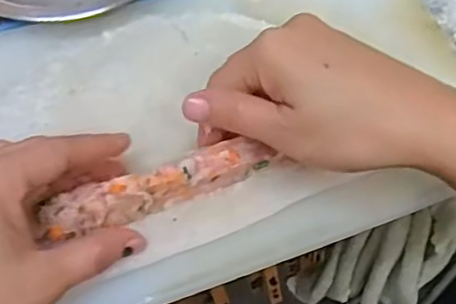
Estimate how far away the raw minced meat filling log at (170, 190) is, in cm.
31.7
